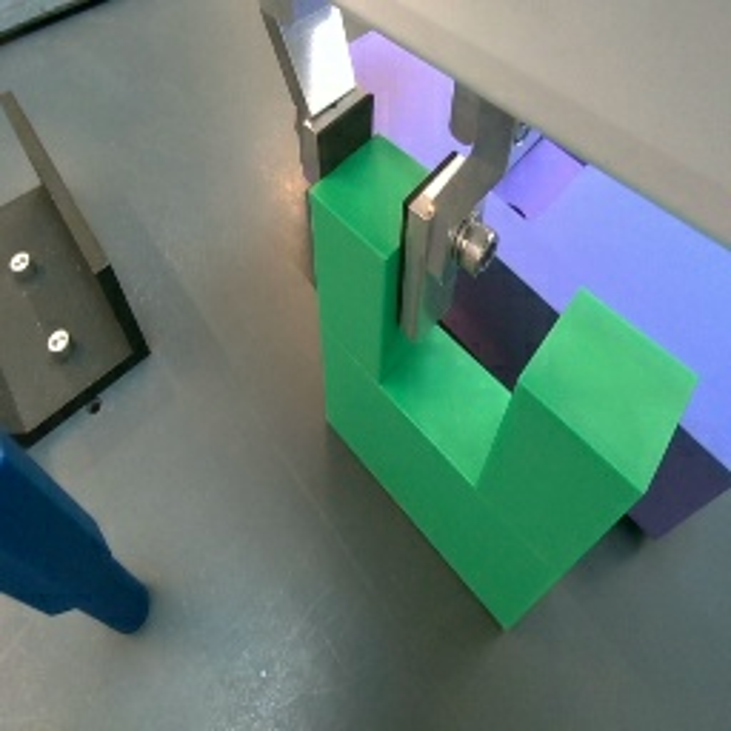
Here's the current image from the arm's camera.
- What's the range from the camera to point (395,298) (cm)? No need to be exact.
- 14 centimetres
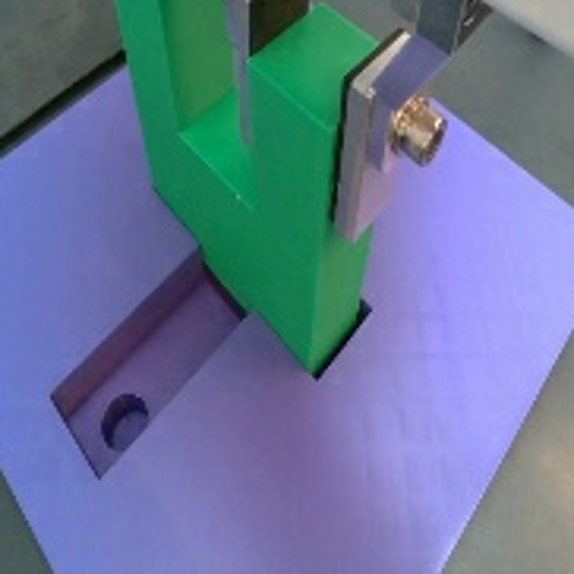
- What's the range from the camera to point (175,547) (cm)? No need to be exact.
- 17 centimetres
